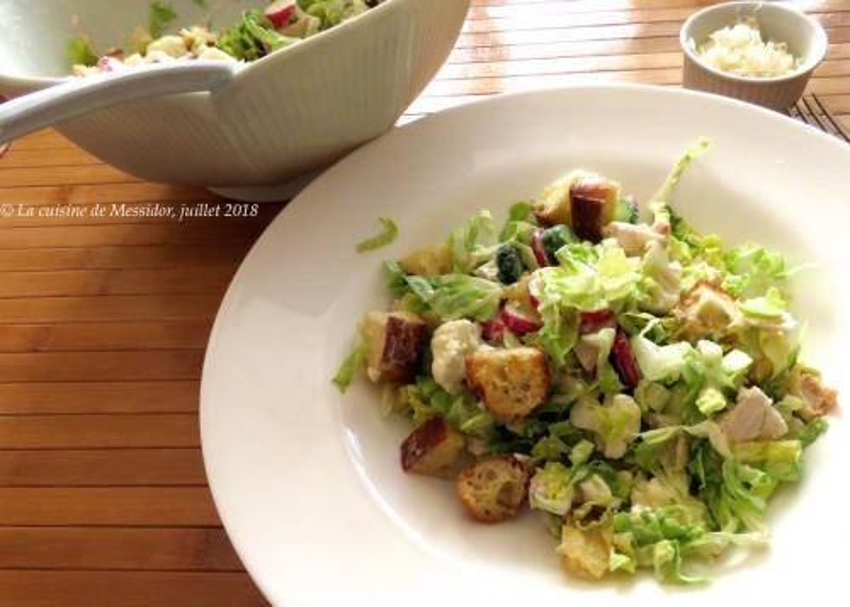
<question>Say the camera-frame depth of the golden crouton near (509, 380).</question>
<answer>45.0 cm</answer>
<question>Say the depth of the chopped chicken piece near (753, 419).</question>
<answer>44.7 cm</answer>
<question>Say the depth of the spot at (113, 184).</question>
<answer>62.1 cm</answer>
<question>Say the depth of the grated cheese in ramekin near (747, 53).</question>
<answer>56.1 cm</answer>
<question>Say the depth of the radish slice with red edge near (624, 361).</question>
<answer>46.0 cm</answer>
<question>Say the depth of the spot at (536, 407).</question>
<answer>45.9 cm</answer>
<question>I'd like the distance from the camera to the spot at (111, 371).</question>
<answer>52.9 cm</answer>
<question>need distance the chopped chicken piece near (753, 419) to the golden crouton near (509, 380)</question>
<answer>8.8 cm</answer>
